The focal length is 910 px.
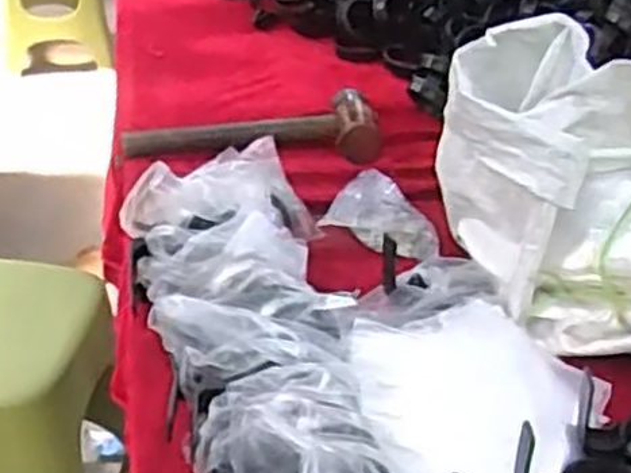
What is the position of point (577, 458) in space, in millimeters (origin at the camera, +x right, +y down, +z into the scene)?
(191, 162, 651)

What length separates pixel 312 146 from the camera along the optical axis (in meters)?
1.065

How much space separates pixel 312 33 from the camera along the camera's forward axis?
138.9 centimetres

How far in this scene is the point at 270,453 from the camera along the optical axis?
0.587 m

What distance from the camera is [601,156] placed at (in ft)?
2.857

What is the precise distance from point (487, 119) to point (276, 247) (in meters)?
0.237

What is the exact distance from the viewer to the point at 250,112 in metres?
1.135

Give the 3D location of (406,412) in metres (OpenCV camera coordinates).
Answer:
(0.070, 0.136, 0.698)

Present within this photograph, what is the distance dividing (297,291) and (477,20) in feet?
2.296

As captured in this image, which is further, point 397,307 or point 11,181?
point 11,181

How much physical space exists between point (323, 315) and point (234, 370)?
9.0cm

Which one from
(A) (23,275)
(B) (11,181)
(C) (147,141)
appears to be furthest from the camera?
(B) (11,181)

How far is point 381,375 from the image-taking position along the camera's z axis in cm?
72.8

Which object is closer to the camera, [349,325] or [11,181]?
[349,325]

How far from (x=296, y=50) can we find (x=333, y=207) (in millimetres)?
478

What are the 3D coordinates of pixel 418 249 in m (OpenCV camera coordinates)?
(0.103, 0.013, 0.905)

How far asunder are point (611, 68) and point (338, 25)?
0.560 metres

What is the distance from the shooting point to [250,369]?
647mm

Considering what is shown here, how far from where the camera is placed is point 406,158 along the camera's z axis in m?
1.069

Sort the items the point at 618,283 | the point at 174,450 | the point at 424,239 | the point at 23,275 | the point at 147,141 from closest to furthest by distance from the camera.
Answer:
the point at 174,450 → the point at 618,283 → the point at 424,239 → the point at 147,141 → the point at 23,275

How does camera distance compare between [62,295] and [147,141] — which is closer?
[147,141]

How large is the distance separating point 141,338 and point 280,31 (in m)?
0.725

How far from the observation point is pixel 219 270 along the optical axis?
0.732m
